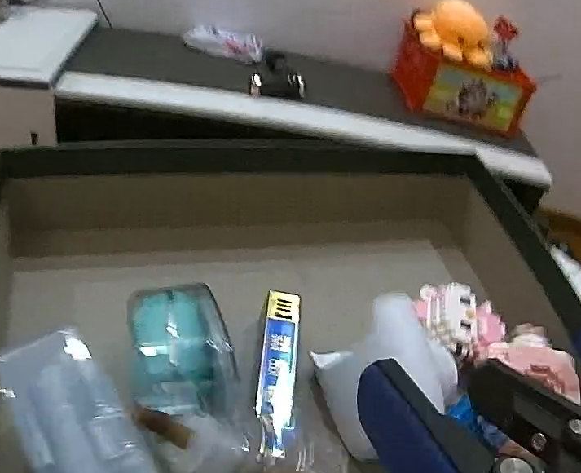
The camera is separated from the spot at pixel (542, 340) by 0.22 metres.
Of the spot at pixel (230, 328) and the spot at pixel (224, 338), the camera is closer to the spot at pixel (224, 338).
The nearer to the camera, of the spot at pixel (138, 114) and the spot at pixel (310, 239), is the spot at pixel (310, 239).
